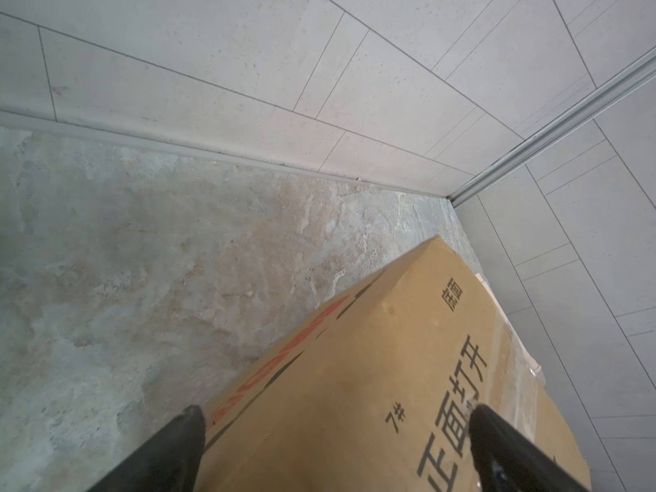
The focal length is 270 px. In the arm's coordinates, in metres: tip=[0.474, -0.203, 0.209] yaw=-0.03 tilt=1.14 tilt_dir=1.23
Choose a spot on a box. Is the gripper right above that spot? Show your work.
Box: at (424, 311)
Spot straight below the gripper: (201, 442)
Gap right in the image ≈ 0.065 m
Gap up in the image ≈ 0.054 m
Image right, in the arm's axes = (cos(yaw), sin(yaw)) = (cos(-0.03), sin(-0.03)) = (1.000, -0.030)
Image up, in the arm's axes = (-sin(yaw), cos(yaw)) = (0.030, 1.000)
Move = gap right × image right + gap up × image up = 0.065 × (1.000, -0.030) + 0.054 × (0.030, 1.000) = (0.067, 0.052) m
Goal = tip + move = (0.474, -0.203) + (0.067, 0.052) = (0.541, -0.151) m
Length of the move = √(0.067² + 0.052²) = 0.085 m
Lined up (within 0.02 m)? 0.085 ≥ 0.02, so no
